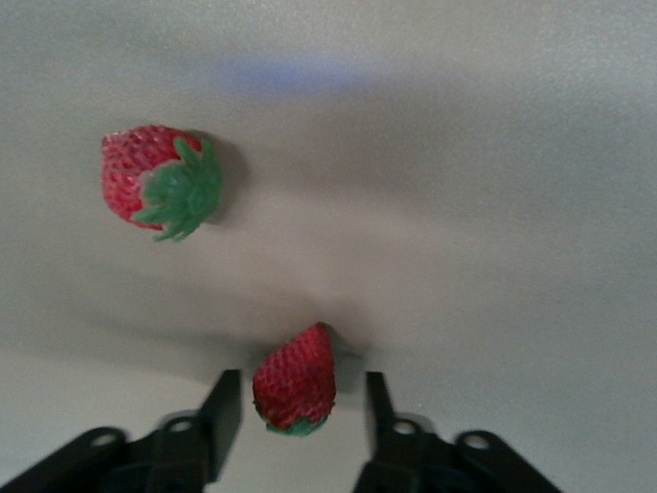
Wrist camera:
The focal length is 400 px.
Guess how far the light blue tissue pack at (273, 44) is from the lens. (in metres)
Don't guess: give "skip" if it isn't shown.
skip

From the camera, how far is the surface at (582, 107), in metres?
0.113m

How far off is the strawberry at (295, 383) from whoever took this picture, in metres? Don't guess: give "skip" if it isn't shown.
0.136m

